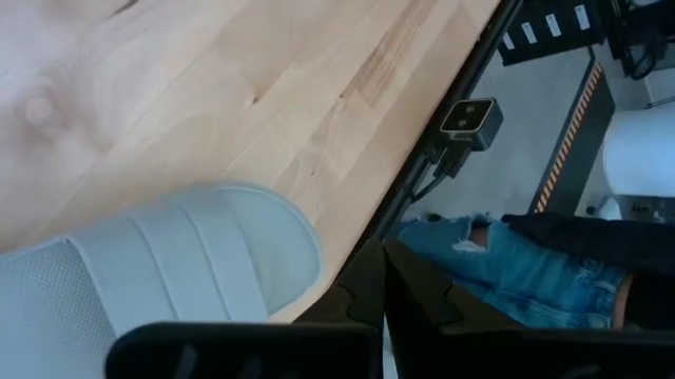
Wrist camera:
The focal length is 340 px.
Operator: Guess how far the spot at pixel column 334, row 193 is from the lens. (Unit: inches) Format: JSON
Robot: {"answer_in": 11.8}
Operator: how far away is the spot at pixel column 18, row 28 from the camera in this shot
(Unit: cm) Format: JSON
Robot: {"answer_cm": 17.5}
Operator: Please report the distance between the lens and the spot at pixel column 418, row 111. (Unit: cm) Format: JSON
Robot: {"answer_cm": 35.4}
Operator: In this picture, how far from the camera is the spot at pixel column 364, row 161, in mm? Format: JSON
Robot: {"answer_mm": 316}
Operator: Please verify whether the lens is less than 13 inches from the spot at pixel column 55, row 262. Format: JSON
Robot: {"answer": true}
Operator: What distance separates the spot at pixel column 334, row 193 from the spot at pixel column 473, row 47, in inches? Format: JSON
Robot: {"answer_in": 10.1}
